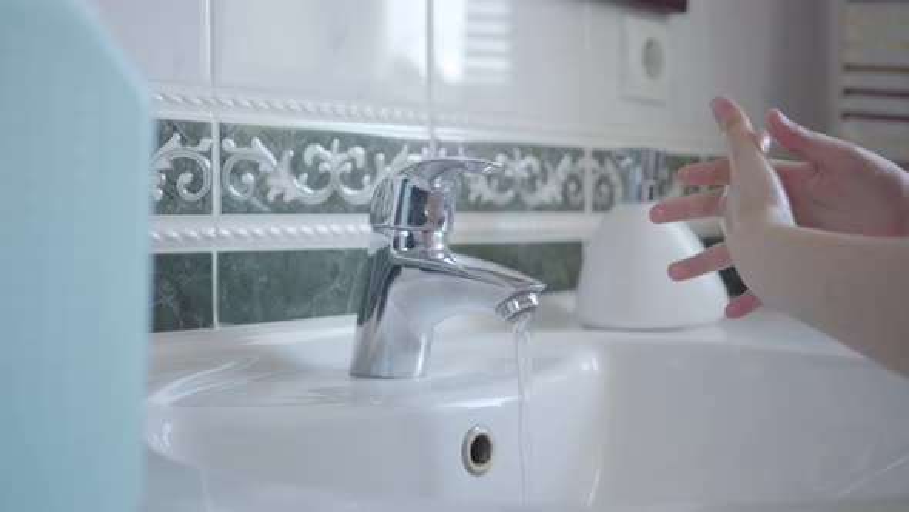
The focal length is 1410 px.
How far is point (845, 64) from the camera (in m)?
1.54
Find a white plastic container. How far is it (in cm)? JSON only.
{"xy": [643, 266], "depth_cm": 115.2}
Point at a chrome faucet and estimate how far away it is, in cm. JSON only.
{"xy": [424, 272], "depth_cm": 96.6}
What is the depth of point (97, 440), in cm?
63.5
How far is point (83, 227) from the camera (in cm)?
62.6
